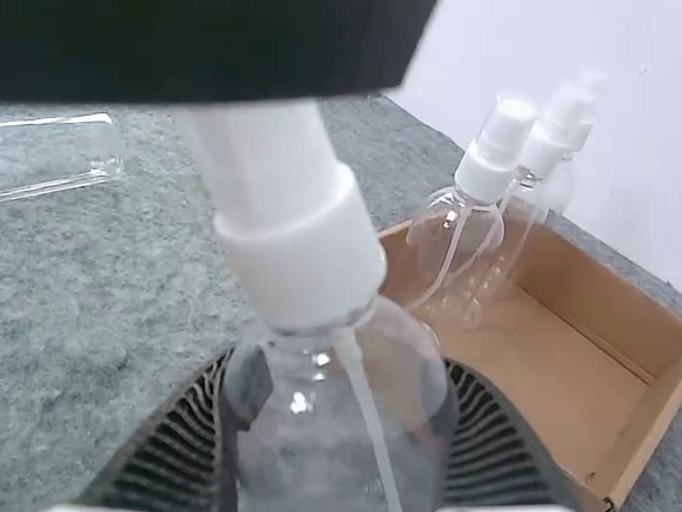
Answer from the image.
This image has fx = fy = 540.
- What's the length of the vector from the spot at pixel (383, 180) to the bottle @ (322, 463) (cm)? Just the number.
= 40.0
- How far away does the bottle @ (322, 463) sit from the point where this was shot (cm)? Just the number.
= 9.3
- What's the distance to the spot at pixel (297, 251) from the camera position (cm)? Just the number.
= 7.5
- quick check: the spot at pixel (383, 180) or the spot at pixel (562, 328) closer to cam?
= spot at pixel (562, 328)
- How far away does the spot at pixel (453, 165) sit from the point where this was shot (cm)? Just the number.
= 53.5
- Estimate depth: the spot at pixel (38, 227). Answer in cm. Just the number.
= 30.7
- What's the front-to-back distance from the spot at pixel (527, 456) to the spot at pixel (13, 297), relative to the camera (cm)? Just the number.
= 17.9
